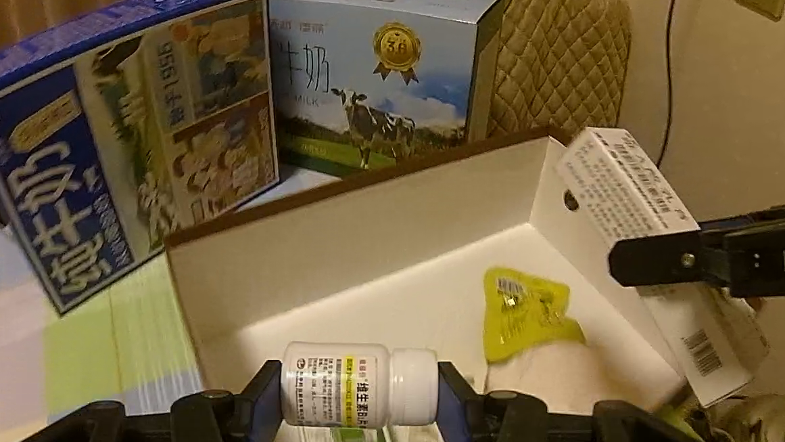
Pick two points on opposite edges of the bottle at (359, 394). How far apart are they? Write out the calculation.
Physical size ≈ 2.4 cm
Opposite edges: (358, 427), (361, 343)
Size in the image = √((361 - 358)² + (427 - 343)²) = 84 px
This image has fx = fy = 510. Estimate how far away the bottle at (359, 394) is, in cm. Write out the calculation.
Depth = focal length · physical size / size in the image = 510 · 2.4 / 84 = 14.6 cm
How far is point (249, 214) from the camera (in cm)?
33.4
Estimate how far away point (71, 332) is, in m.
0.391
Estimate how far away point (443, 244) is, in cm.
45.2
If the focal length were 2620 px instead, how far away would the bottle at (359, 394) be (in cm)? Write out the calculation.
Depth = focal length · physical size / size in the image = 2620 · 2.4 / 84 = 74.9 cm
